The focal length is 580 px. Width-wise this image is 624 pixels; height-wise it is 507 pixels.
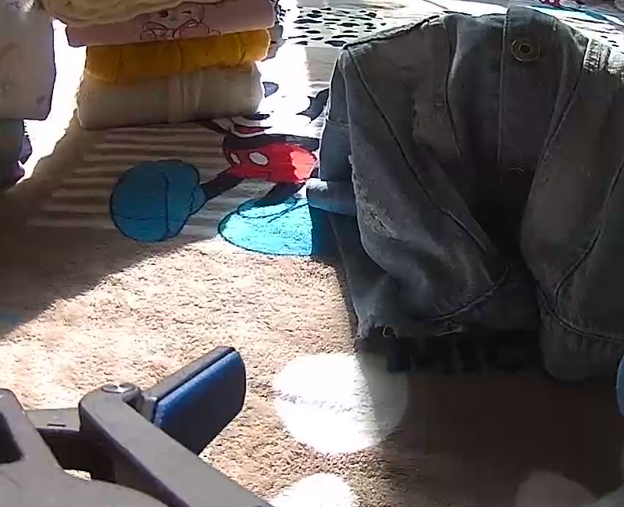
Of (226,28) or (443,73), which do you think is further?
(226,28)

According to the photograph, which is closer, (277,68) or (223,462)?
(223,462)

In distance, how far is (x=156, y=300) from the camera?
1.184ft

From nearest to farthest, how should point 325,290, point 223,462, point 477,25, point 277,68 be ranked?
point 223,462 → point 477,25 → point 325,290 → point 277,68

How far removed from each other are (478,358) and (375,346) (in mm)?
59

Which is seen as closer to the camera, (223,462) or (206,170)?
(223,462)

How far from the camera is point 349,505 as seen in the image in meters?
0.249

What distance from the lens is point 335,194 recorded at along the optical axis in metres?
0.413

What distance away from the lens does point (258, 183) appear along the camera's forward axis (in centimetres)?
48.1

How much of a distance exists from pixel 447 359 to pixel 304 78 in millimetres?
470

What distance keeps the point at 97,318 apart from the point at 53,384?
0.192ft

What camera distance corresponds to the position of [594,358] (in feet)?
0.947

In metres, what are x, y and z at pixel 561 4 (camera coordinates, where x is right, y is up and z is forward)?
(0.594, 0.617, 1.244)

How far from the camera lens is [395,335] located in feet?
1.093

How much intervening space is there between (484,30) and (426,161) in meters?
0.086

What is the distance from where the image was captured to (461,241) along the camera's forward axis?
1.049ft

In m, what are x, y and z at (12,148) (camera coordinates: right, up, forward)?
(-0.271, 0.086, 0.463)

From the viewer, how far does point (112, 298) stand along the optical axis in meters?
0.362

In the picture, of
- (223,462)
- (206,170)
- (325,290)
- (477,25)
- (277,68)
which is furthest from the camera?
(277,68)

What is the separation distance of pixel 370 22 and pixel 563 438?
862mm

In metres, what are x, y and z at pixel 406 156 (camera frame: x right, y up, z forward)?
(0.055, 0.057, 0.334)

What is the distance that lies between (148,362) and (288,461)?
0.332 ft

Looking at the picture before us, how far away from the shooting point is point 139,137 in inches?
22.06
